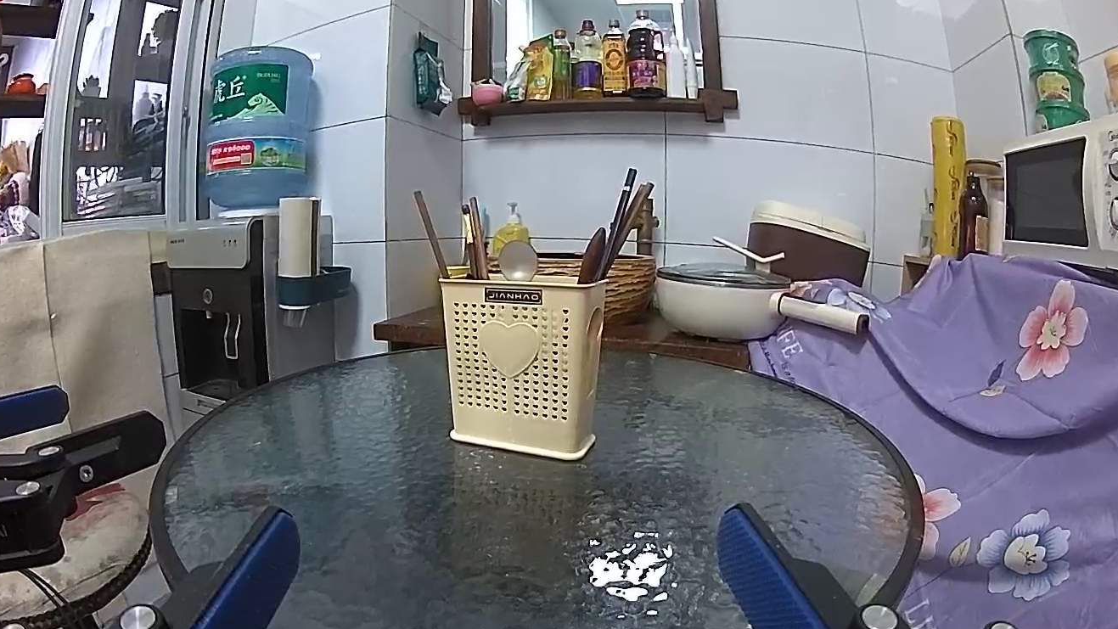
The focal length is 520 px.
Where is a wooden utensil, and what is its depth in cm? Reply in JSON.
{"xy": [592, 259], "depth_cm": 42.1}
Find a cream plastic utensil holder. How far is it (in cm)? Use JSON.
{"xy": [522, 347], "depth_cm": 45.3}
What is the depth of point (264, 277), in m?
1.018
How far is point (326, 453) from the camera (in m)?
0.474
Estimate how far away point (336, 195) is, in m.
1.200
